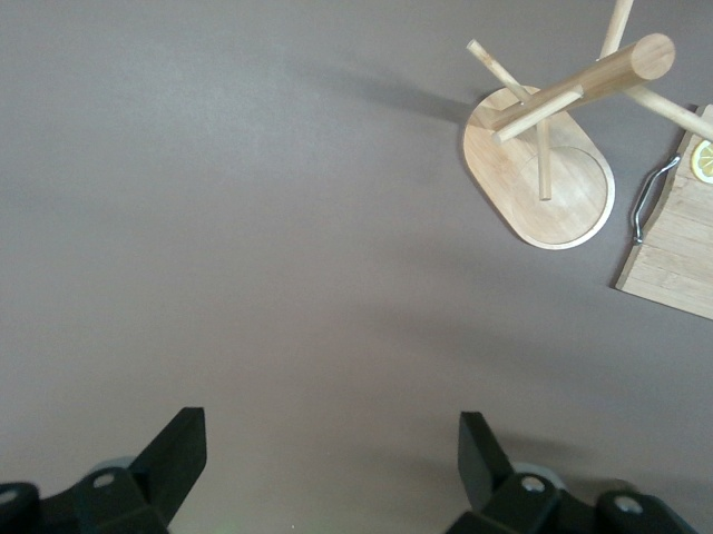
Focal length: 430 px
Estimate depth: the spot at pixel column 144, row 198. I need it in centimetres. 55.7 centimetres.
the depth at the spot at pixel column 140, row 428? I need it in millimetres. 626 millimetres.
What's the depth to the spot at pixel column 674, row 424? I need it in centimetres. 60.8 centimetres.
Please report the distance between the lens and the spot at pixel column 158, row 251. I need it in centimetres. 57.1 centimetres.
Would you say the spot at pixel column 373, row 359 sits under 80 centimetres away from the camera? Yep.
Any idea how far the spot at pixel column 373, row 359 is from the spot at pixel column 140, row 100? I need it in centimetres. 44.8 centimetres.
